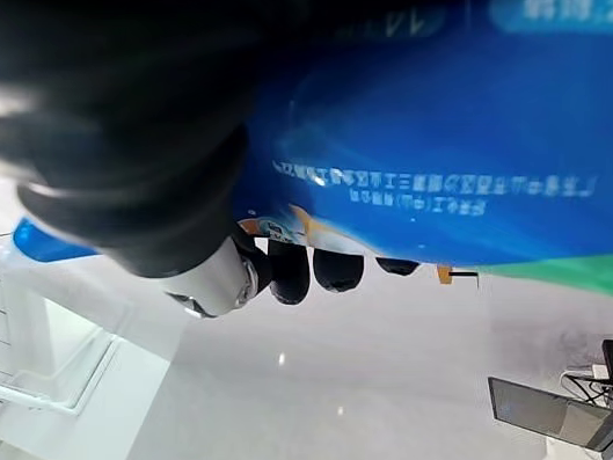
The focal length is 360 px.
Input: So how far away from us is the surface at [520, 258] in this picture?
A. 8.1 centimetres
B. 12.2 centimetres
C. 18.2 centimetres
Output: A.
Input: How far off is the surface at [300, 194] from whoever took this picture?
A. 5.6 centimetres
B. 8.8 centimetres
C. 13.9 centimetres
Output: B.
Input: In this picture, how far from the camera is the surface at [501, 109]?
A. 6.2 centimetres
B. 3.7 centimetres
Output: A.
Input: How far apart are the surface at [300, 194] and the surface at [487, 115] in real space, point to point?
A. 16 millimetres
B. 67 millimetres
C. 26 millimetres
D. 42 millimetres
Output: D.
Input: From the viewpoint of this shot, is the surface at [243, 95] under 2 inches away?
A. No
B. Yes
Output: A.
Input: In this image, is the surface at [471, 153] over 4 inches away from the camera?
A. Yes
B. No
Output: B.
